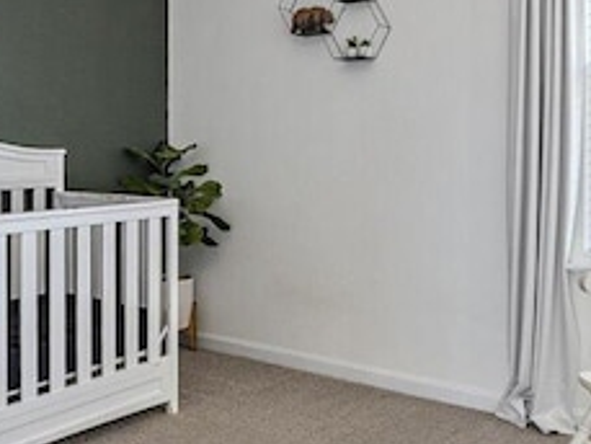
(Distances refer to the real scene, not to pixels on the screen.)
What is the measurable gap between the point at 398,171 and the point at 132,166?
131 centimetres

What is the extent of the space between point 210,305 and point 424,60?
162 centimetres

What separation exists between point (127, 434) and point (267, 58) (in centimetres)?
176

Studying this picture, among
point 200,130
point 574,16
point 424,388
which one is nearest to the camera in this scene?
point 574,16

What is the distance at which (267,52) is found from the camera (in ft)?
12.2

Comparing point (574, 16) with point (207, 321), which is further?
point (207, 321)

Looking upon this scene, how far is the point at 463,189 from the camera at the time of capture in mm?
3226

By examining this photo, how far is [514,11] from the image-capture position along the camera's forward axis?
9.68ft

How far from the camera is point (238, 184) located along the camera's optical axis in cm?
390

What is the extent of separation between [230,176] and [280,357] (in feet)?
2.84

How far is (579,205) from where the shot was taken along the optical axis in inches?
117

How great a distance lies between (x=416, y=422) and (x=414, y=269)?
603 millimetres

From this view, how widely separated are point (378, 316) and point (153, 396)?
3.28 ft

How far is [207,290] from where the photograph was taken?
4.07 meters

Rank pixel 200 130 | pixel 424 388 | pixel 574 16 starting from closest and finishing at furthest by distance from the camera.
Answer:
1. pixel 574 16
2. pixel 424 388
3. pixel 200 130

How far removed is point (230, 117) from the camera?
389 centimetres

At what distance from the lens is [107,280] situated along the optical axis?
282cm

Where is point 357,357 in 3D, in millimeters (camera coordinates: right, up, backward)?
(253, -560, -3580)

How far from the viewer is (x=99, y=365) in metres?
2.85

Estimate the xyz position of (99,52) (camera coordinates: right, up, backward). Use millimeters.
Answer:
(-903, 777, -3659)

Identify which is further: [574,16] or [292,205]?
[292,205]

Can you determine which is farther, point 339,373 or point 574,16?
point 339,373

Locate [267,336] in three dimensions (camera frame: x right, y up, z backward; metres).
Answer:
(-0.14, -0.52, -3.87)
